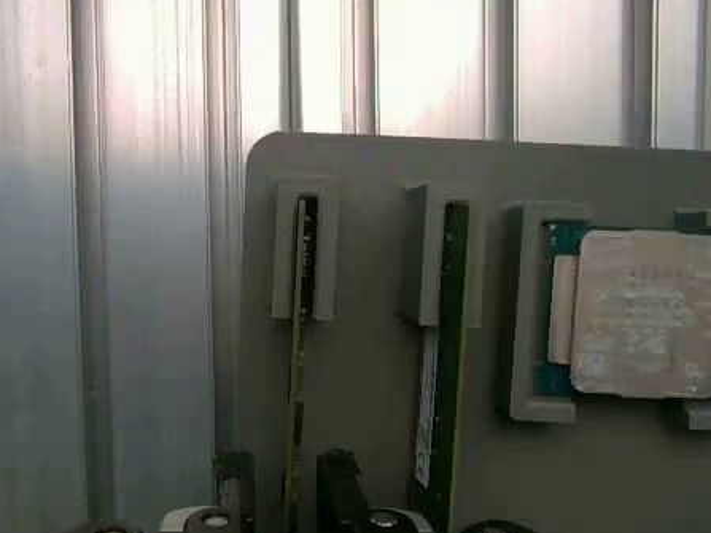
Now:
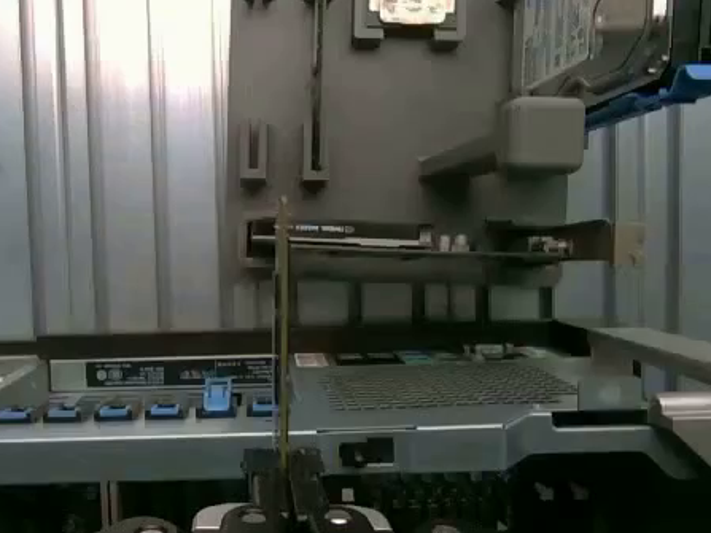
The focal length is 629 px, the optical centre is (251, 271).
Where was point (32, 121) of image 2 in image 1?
out of view
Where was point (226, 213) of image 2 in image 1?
out of view
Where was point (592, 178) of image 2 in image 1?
out of view
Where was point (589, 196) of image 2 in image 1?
out of view
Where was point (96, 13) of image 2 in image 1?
out of view
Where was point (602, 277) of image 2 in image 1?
out of view
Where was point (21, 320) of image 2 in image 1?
out of view
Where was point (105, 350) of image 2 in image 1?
out of view
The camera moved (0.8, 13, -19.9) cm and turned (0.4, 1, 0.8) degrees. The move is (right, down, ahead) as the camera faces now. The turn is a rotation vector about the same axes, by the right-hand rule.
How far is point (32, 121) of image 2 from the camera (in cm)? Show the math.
In image 1: out of view, so can't triangulate
Estimated depth ≈ 38.5 cm
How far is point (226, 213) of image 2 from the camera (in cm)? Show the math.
In image 1: out of view, so can't triangulate
Estimated depth ≈ 38.4 cm
